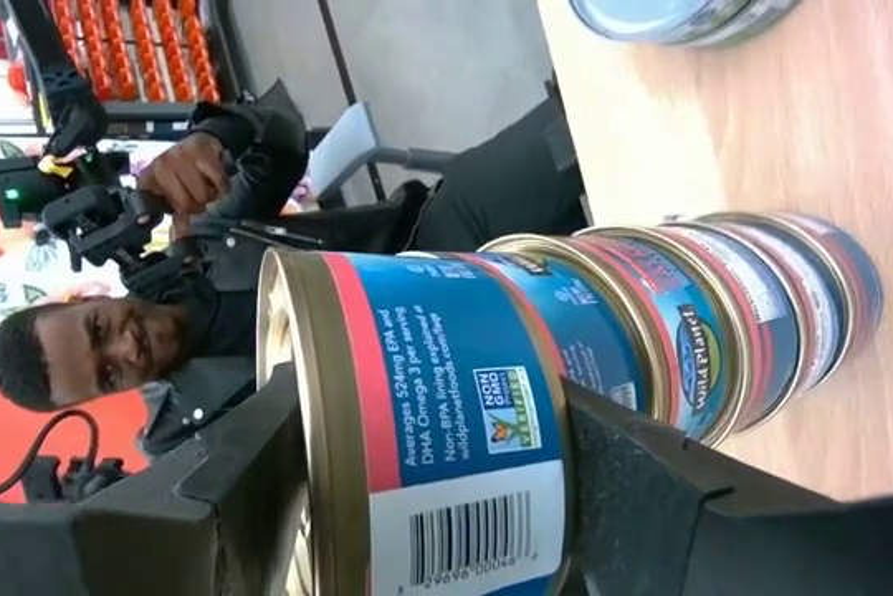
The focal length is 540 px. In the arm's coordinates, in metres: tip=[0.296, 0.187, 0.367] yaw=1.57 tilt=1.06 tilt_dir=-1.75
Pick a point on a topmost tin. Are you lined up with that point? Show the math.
Topmost tin: pixel (415, 447)
Going straight down, the gripper lands at: (848, 300)
Error right in the picture ~ 0.023 m (measured in the arm's xy plane; from this camera angle, the point appears left of the landing spot)
Error up in the picture ~ 0.003 m
Picture right, in the arm's axes = (cos(yaw), sin(yaw)) = (cos(1.57), sin(1.57)) = (0.001, 1.000)
Picture up, in the arm's axes = (-sin(yaw), cos(yaw)) = (-1.000, 0.001)
Move = error right * picture right + error up * picture up = 0.023 * (0.001, 1.000) + 0.003 * (-1.000, 0.001) = (-0.003, 0.023) m
Target = tip + move = (0.296, 0.187) + (-0.003, 0.023) = (0.293, 0.210) m
Distance to move = sqrt((-0.003)**2 + 0.023**2) = 0.023 m
Lined up (within 0.02 m)? 0.023 >= 0.02, so no
